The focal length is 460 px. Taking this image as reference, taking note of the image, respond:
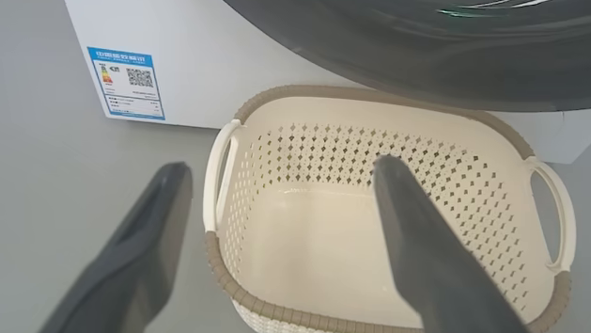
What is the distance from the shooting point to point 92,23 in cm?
42.2

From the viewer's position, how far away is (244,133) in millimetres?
430

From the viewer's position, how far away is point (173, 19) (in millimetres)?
410

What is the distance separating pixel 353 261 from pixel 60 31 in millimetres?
503

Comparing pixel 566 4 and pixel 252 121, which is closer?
pixel 566 4

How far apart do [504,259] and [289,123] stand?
0.236 meters

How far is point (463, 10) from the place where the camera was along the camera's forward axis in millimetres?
330

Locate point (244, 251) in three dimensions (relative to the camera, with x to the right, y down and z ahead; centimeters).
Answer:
(-5.1, 8.4, 48.1)

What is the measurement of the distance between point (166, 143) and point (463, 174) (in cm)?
33.9

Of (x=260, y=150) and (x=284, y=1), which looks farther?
(x=260, y=150)

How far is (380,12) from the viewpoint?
0.331m

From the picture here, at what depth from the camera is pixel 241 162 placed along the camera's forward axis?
17.16 inches

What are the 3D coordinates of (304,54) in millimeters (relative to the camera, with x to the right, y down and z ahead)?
(7, -84, 343)

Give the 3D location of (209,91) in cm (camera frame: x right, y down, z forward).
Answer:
(-9.4, -8.0, 49.5)

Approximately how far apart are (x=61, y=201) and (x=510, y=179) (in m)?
0.461

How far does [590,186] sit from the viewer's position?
1.850 ft

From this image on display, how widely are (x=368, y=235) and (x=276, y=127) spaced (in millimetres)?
156

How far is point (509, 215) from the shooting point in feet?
1.444

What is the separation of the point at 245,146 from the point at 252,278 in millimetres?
135

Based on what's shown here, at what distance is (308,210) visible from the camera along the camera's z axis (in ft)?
1.729

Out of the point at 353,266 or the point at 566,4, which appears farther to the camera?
the point at 353,266
